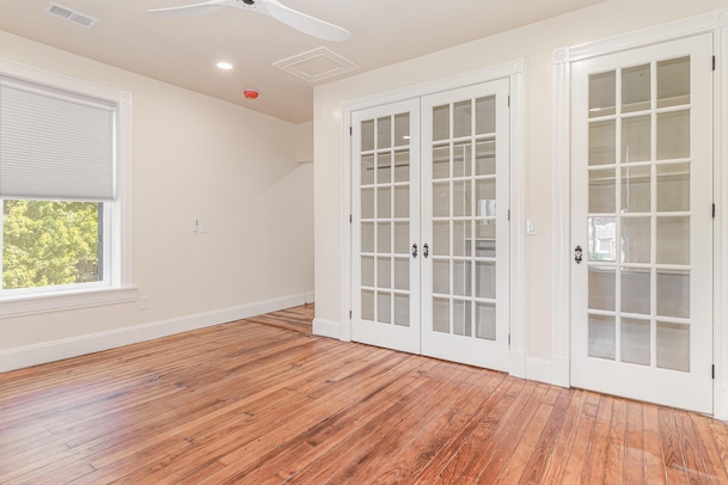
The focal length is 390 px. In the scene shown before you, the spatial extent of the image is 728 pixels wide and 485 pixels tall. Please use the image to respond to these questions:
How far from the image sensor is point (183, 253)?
4.47 meters

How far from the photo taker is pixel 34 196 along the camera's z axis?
339 cm

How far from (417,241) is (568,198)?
130 cm

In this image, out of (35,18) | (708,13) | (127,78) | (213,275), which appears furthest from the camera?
(213,275)

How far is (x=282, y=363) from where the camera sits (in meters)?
3.39

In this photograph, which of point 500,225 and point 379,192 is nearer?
point 500,225

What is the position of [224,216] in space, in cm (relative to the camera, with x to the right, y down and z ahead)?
(-174, -32, 488)

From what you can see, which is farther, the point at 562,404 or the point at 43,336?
the point at 43,336

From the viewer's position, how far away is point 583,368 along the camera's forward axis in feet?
9.03

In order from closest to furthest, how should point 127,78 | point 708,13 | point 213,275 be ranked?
1. point 708,13
2. point 127,78
3. point 213,275

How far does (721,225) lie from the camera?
2295 millimetres

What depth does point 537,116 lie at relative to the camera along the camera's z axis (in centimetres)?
293

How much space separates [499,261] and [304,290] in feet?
11.8

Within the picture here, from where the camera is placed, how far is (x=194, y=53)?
351 cm

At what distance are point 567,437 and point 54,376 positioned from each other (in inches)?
145

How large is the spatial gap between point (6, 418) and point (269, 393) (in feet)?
5.06

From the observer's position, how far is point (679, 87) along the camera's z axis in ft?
8.06

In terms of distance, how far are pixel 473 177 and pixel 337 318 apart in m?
2.02

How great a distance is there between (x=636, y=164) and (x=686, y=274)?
0.77 meters

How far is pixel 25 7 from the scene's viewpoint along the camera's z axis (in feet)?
9.27

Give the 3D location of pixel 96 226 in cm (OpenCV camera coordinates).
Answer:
(-264, -16, 389)

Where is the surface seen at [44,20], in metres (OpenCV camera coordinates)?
(-2.43, -1.69, 3.01)

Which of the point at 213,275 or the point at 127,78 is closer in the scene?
the point at 127,78
